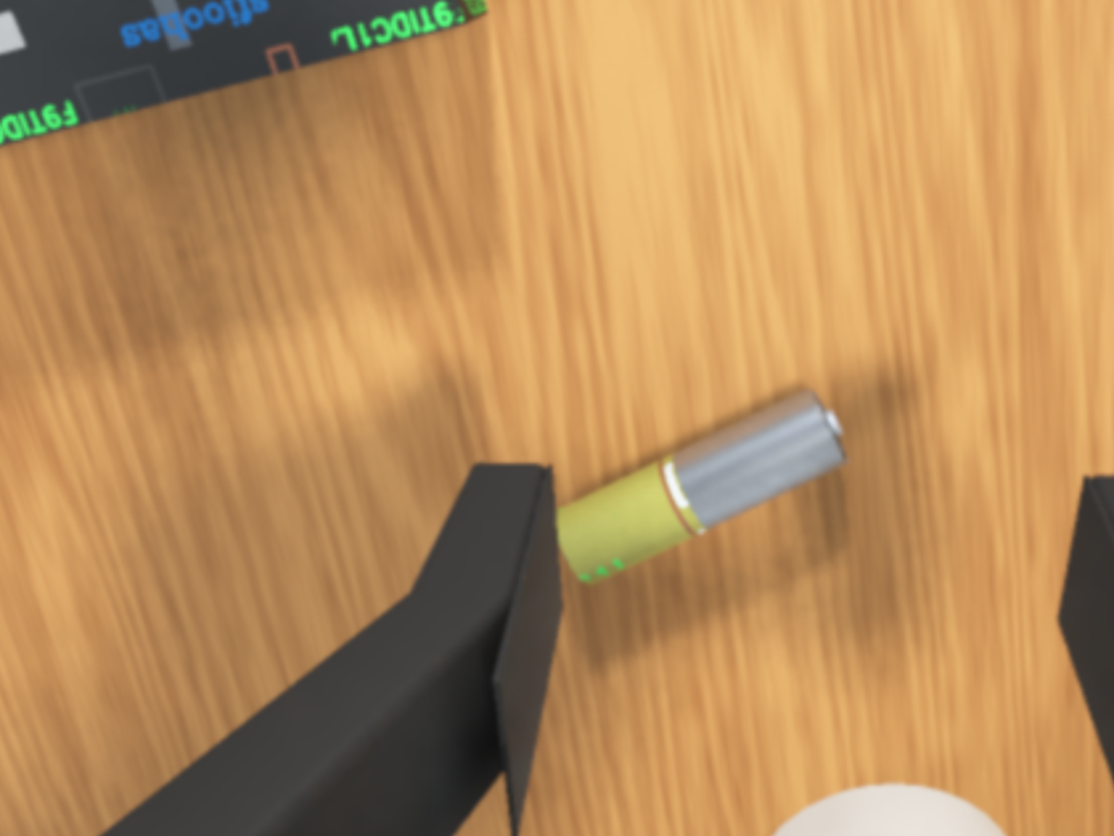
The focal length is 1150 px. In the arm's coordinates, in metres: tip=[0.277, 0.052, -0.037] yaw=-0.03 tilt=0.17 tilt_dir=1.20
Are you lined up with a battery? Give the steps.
Battery: at (699, 488)
Where the gripper would land: (769, 362)
Error right in the image: about -0.013 m
Error up in the image: about -0.016 m
Image right, in the arm's axes = (cos(yaw), sin(yaw)) = (cos(-0.03), sin(-0.03)) = (1.000, -0.030)
Image up, in the arm's axes = (-sin(yaw), cos(yaw)) = (0.030, 1.000)
Move = error right * image right + error up * image up = -0.013 * (1.000, -0.030) + (-0.016) * (0.030, 1.000) = (-0.013, -0.016) m
New position = tip + move = (0.277, 0.052) + (-0.013, -0.016) = (0.264, 0.036) m
Length of the move = sqrt((-0.013)^2 + (-0.016)^2) = 0.021 m
Lined up (within 0.02 m)? 0.021 >= 0.02, so no
